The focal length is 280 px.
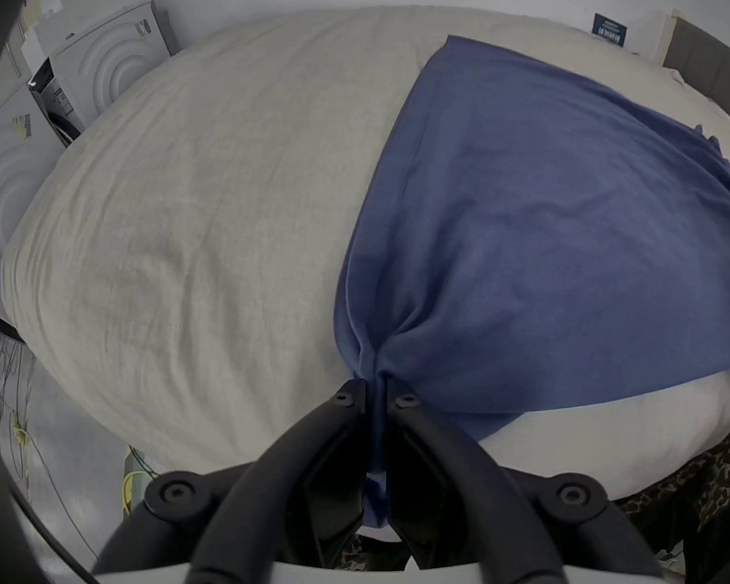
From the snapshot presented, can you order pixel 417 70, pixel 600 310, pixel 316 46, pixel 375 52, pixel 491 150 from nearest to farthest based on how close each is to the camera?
pixel 600 310, pixel 491 150, pixel 417 70, pixel 375 52, pixel 316 46

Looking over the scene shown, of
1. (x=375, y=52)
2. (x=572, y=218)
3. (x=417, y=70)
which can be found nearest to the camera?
(x=572, y=218)

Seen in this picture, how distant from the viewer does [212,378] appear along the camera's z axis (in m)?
0.123

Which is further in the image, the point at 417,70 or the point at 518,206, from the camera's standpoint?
the point at 417,70

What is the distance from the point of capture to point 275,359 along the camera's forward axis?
0.411 feet

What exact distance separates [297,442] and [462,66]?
35.7 cm

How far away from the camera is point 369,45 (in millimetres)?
287

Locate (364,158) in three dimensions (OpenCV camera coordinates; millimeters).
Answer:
(-1, -92, 175)

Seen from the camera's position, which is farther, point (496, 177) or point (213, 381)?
point (496, 177)

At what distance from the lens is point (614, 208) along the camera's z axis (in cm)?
13.6

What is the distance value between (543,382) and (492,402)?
29mm

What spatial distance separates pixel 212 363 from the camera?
0.415ft

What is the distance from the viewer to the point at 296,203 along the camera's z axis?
0.164 metres

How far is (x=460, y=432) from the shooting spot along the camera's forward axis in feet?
0.240

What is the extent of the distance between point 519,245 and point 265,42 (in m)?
0.621

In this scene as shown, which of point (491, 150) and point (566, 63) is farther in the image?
point (566, 63)

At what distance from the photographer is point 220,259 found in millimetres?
152

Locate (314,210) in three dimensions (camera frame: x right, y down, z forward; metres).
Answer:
(-0.031, -0.049, 0.160)

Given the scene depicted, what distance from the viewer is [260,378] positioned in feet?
0.400

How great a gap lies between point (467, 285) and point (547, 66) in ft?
1.187

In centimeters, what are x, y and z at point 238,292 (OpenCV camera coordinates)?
(-6.9, 0.2, 14.1)

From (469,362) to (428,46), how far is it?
1.334 ft

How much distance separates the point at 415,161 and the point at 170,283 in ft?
0.586
